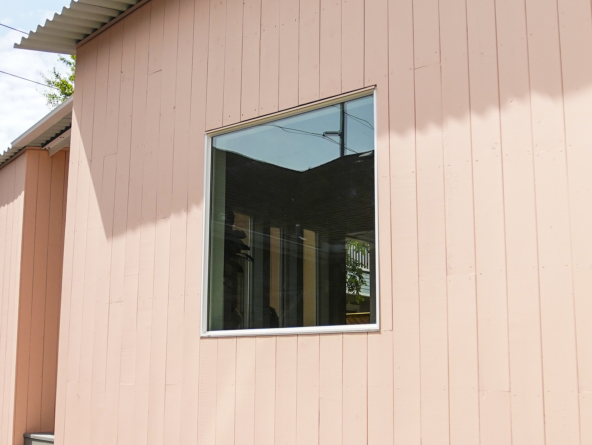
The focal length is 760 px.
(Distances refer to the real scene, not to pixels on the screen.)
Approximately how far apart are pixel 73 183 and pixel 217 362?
2.21 meters

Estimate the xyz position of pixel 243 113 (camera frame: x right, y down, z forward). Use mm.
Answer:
(-338, -674, 4697)

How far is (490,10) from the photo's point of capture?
3.71 metres

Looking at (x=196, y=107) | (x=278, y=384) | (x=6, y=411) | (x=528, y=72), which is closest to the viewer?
(x=528, y=72)

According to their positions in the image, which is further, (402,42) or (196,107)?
(196,107)

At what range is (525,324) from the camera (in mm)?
3346

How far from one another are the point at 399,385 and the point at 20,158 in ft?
18.1

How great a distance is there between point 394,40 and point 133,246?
231cm

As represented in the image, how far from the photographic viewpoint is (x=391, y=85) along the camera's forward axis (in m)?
4.01

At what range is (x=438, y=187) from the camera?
3.74 meters

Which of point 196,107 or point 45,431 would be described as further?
point 45,431

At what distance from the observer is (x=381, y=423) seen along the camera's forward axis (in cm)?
372

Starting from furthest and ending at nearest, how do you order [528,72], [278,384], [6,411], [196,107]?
[6,411] → [196,107] → [278,384] → [528,72]

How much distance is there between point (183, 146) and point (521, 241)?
95.6 inches

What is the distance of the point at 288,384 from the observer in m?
4.15

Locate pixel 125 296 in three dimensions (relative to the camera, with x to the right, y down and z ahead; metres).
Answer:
(-1.21, 0.52, 5.22)

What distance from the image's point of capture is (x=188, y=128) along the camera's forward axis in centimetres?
501

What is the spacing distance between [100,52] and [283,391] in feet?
10.6

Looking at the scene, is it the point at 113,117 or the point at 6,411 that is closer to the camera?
the point at 113,117

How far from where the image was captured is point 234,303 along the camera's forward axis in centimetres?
454

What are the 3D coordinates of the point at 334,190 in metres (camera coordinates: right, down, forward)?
(0.20, -0.17, 4.23)

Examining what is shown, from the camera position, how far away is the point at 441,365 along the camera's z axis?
3563 mm

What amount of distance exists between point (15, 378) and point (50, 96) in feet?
38.9
